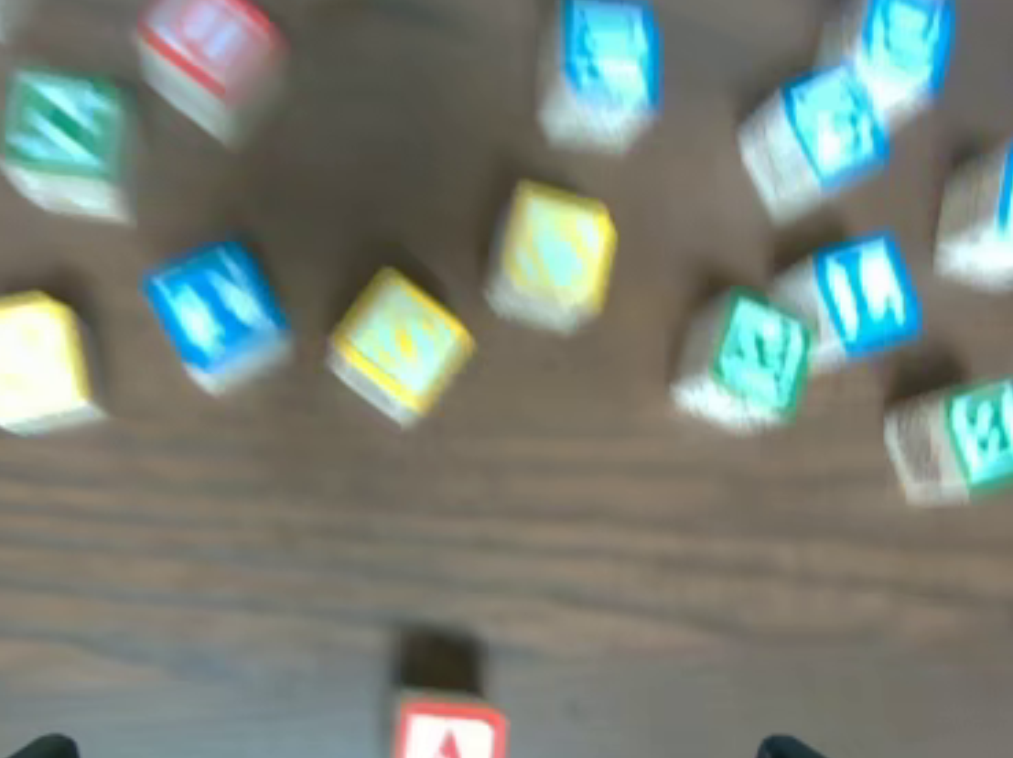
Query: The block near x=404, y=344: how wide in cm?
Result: 3.5 centimetres.
